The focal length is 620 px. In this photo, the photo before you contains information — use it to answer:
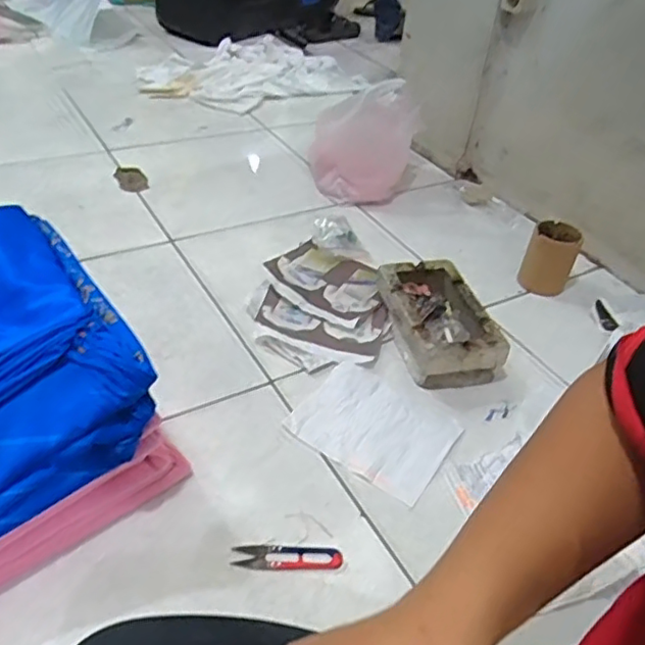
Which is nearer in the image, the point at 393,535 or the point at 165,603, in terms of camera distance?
the point at 165,603

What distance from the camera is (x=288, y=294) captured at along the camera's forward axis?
1.022 metres

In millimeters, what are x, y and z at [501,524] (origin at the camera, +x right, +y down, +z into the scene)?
(107, 120, 370)

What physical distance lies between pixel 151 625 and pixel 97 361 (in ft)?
0.820

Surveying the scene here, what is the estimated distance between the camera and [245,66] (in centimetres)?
192.1

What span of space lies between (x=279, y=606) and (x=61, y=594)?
0.718ft

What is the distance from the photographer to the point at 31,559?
64.7 centimetres

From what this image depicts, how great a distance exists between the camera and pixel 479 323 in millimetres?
929

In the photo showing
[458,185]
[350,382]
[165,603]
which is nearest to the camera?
[165,603]

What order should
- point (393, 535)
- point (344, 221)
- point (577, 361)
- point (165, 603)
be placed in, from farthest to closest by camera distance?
point (344, 221)
point (577, 361)
point (393, 535)
point (165, 603)

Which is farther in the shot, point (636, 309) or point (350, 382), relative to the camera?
point (636, 309)

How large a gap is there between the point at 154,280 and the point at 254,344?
24.0 cm

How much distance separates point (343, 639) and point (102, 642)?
0.201m

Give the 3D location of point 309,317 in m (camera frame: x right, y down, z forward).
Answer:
(-0.021, -0.007, 1.000)

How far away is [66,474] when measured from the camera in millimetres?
595

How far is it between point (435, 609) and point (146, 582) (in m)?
0.412

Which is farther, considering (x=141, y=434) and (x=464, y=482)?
(x=464, y=482)

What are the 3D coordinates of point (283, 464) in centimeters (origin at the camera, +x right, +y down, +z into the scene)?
(-4.9, 17.8, 77.6)

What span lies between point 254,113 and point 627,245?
1053 millimetres

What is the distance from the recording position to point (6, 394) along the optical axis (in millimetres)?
580

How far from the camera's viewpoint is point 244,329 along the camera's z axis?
95.9 centimetres

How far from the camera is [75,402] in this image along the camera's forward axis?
1.926 feet

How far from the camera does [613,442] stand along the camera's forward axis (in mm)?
385
